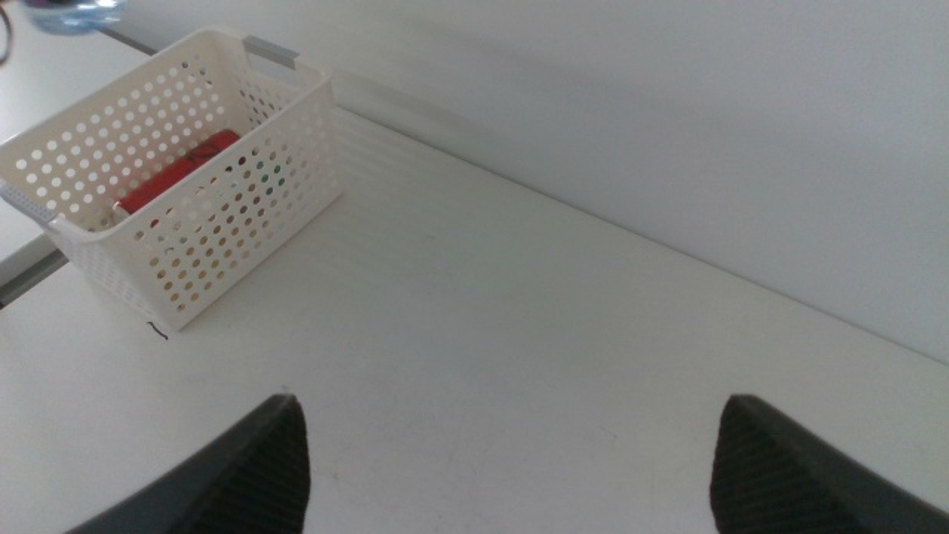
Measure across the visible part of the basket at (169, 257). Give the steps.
Physical size ≈ 21.3 cm
Edges: (118, 80), (265, 257)
Apparent size = √((265 - 118)² + (257 - 80)²) = 230 px
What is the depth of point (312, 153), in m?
0.656
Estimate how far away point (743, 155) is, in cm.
56.3
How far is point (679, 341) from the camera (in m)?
0.607
